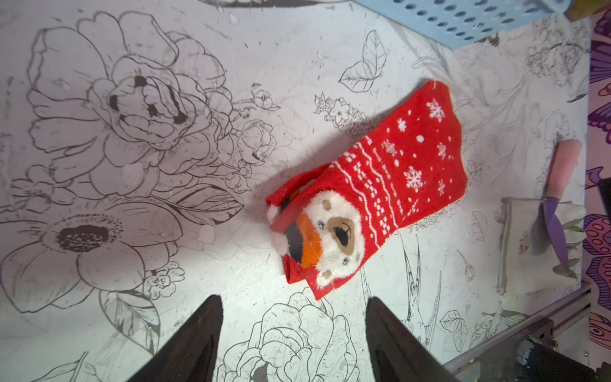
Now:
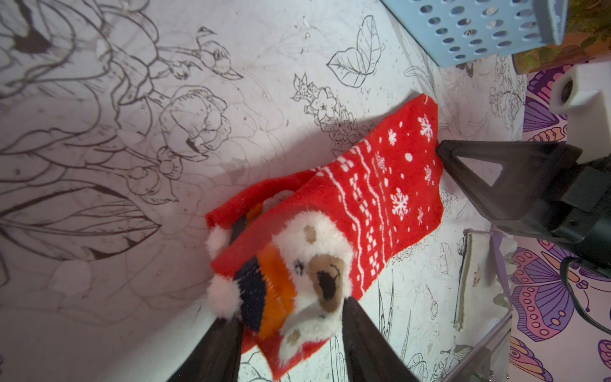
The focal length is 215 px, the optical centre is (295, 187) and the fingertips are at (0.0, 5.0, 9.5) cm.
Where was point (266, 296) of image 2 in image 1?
[303, 242]
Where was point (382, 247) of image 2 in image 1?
[391, 213]
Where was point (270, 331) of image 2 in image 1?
[308, 264]
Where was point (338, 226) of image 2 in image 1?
[347, 199]
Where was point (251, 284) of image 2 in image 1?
[293, 236]
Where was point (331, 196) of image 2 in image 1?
[340, 179]
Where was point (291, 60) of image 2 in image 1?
[312, 86]
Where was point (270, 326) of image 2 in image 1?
[308, 261]
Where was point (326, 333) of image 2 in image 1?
[348, 271]
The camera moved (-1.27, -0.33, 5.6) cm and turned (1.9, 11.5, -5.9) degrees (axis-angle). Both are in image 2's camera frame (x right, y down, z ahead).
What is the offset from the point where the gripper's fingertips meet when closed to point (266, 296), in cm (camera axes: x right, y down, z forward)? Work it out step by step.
In image 1: (303, 242)
Lens distortion: small
Corrected for the turn = (303, 242) rotated by (-1.9, -11.5, 5.9) degrees = (253, 249)
Parallax in y = 249 - 296 = -47 px
Pixels from centre = 249 - 187 = 62 px
Depth = (focal length × move down - pixels from centre × move ahead) / parallax = (215 × (-0.33) - 62 × 5.6) / (-47) = (-70.95 - 347.2) / (-47) = -418.15 / (-47) = 8.9 cm
Right of the camera ≈ -1.2 cm
Down from the camera ≈ 4.3 cm
Offset = (right, down, depth) - fingertips = (-1.2, 4.3, 8.9) - (0.0, 5.0, 9.5) = (-1.2, -0.7, -0.6) cm
Is that point where the fingertips would close? yes
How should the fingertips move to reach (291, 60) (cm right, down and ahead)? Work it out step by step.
In image 1: (312, 86)
Lens distortion: small
Corrected for the turn = (312, 86) rotated by (-1.9, -11.5, 5.9) degrees = (279, 95)
Parallax in y = 95 - 60 = 35 px
Pixels from centre = 95 - 187 = -92 px
Depth = (focal length × move down - pixels from centre × move ahead) / parallax = (215 × (-0.33) - (-92) × 5.6) / 35 = (-70.95 - (-515.2)) / 35 = 444.25 / 35 = 12.7 cm
Right of the camera ≈ -0.2 cm
Down from the camera ≈ -7.0 cm
Offset = (right, down, depth) - fingertips = (-0.2, -7.0, 12.7) - (0.0, 5.0, 9.5) = (-0.2, -12.0, 3.2) cm
Is that point where the fingertips would close? no
